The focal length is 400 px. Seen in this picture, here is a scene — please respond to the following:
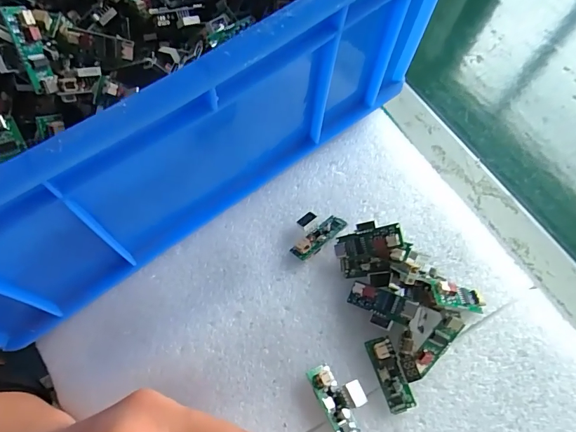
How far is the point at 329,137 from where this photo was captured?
0.286 metres

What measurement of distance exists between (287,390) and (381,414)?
0.168 ft

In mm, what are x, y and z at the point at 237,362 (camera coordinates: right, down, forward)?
(-29, 83, 223)

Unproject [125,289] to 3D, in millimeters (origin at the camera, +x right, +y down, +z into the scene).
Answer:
(-100, 45, 238)

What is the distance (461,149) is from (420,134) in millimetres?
33

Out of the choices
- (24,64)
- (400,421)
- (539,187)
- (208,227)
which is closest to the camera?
(24,64)

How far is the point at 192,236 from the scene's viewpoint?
25.2 centimetres

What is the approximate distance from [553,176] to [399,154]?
0.136m

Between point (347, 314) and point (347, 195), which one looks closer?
point (347, 314)

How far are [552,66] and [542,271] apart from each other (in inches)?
7.92

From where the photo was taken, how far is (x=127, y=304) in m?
0.237

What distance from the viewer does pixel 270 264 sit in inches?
9.80

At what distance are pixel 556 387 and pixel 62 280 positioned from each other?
0.927ft

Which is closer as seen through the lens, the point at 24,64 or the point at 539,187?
the point at 24,64

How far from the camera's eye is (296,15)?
0.538ft

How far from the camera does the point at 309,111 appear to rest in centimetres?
25.6

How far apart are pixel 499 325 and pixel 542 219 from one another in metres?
0.115

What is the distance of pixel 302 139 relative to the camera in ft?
0.900

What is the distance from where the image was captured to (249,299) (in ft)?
0.781

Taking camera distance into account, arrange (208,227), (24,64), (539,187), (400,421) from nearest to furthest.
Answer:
(24,64), (400,421), (208,227), (539,187)

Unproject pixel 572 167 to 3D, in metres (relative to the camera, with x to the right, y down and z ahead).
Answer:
(0.224, -0.038, 0.335)

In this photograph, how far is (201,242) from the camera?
25.1 cm
